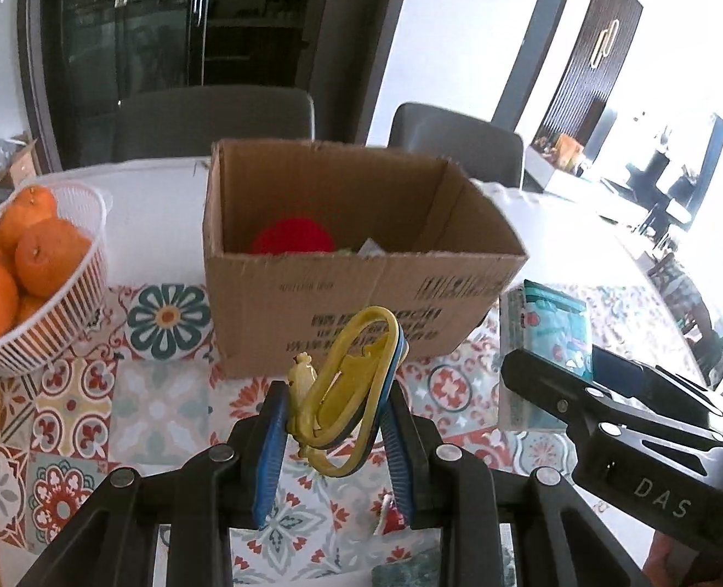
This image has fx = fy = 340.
- Estimate depth: the table at 162,409. Answer in cm. Number only.
= 23.9
- Which of the open cardboard box at 338,261 and point 440,330 is at the front, depth-wise?
= open cardboard box at 338,261
- Compute the depth difference, point 378,214 minus point 251,374. Answer in cm. Number only.
= 8.3
- Need the farther of point 133,461 and point 183,482 from the camera.
= point 133,461
- How far back from the lens is point 476,388 (cm)? Number only.
= 33.2
- What is the true 3D distance from the open cardboard box at 338,261 to the table at 162,409 (cm)? Number only.
= 20.1
- Q: distance between point 133,461 and point 378,214 (cm)? Number only.
= 33.7
- how far away is point 245,126 from the camera in this shot
Answer in cm. Number only.
= 50.6
